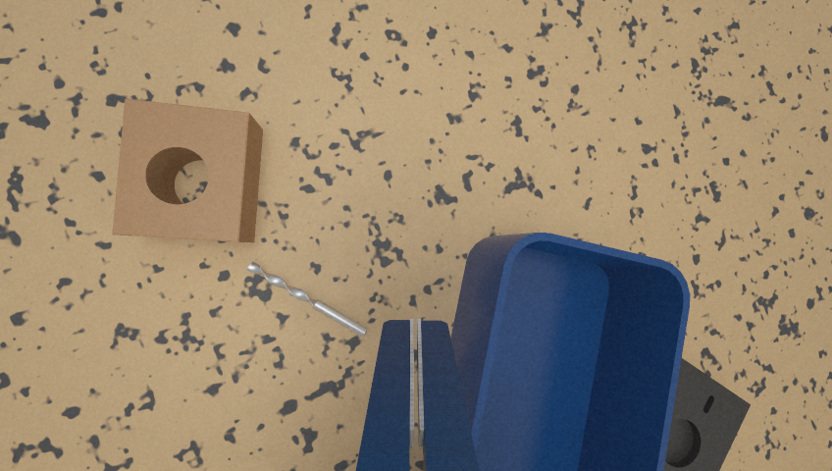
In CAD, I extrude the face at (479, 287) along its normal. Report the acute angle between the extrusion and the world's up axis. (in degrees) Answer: 90 degrees.
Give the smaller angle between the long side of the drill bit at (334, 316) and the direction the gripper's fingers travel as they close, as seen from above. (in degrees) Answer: 31 degrees.
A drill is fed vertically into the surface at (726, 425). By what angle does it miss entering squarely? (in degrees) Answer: 0 degrees.
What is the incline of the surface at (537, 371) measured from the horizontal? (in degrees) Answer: 0 degrees.
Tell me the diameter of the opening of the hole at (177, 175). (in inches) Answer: 1 inch.
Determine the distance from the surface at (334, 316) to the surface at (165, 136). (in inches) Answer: 5 inches.
